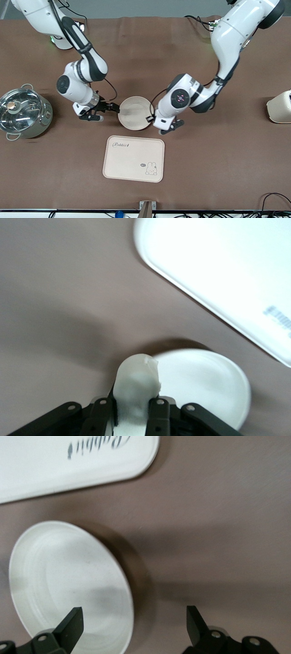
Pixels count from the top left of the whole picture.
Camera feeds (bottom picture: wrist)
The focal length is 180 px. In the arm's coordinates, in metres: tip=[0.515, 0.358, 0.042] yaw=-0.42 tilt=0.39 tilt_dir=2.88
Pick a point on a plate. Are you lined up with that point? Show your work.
Plate: at (64, 577)
Where the gripper would land: (151, 590)
Error right in the picture ~ -0.129 m
Error up in the picture ~ 0.002 m
Picture right, in the arm's axes = (cos(yaw), sin(yaw)) = (cos(-0.42), sin(-0.42)) = (0.913, -0.408)
Picture up, in the arm's axes = (-sin(yaw), cos(yaw)) = (0.408, 0.913)
Move = error right * picture right + error up * picture up = -0.129 * (0.913, -0.408) + 0.002 * (0.408, 0.913) = (-0.117, 0.054) m
Target = tip + move = (0.515, 0.358) + (-0.117, 0.054) = (0.398, 0.412) m
Distance to move = sqrt((-0.117)**2 + 0.054**2) = 0.129 m
Lined up (within 0.02 m)? 0.129 >= 0.02, so no
